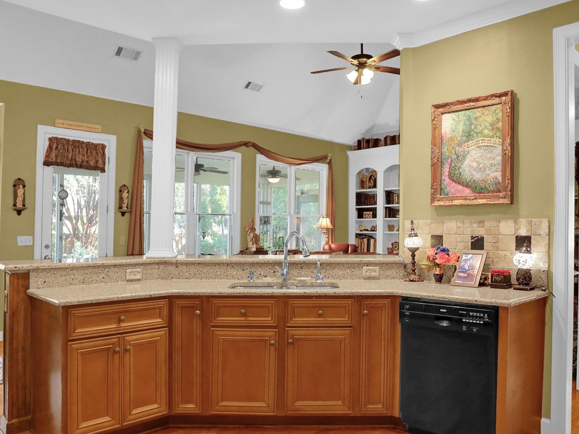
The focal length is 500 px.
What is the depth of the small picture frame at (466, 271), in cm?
353.3
